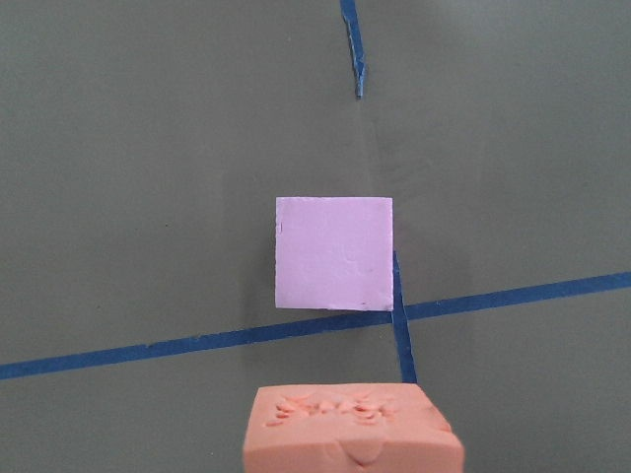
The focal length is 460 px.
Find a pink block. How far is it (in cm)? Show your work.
Pixel: (333, 240)
Edge pixels: (276, 253), (391, 253)
Size in pixels = 391 - 276 = 115 px
Real size ≈ 6.0 cm
Distance from the camera = focal length · real size / size in pixels = 460 · 6.0 / 115 = 24.0 cm
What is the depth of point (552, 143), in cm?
29.6
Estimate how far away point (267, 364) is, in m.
0.295
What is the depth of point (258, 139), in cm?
30.5
